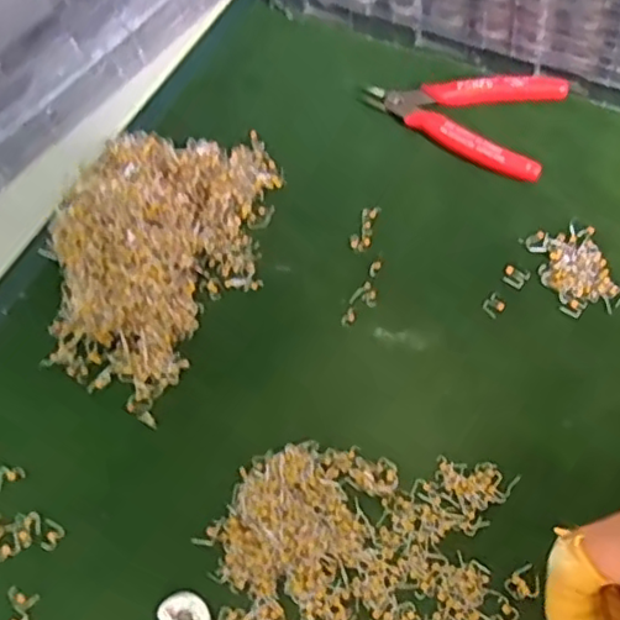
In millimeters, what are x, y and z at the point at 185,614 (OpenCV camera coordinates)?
(-57, 140, 325)

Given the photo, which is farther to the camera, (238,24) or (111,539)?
(238,24)

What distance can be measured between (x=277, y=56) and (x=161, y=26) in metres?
0.08

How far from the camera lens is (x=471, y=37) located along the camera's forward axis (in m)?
0.48

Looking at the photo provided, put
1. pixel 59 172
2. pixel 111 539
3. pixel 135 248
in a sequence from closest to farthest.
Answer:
1. pixel 111 539
2. pixel 135 248
3. pixel 59 172

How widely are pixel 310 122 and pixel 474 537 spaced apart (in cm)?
29.2

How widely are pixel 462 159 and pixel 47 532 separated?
31.2cm

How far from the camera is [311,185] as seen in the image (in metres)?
0.46

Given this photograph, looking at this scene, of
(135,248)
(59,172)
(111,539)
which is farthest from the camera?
(59,172)

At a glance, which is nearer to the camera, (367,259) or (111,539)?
(111,539)

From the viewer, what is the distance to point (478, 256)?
1.359 ft

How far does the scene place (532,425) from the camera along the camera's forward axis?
0.35 meters

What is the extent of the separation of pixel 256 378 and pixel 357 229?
110 mm

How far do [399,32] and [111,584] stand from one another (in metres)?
0.39

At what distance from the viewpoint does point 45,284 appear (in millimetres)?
451

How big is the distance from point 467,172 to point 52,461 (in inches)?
11.26

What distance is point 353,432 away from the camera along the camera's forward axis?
369 mm

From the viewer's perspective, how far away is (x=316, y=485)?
34.7cm

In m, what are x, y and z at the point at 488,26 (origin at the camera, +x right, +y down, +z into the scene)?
(0.115, -0.177, 0.475)

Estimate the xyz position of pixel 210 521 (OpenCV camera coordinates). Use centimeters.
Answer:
(-4.9, 10.5, 35.6)

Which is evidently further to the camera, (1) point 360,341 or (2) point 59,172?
(2) point 59,172

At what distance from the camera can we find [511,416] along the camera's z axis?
356 millimetres

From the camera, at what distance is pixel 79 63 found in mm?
512
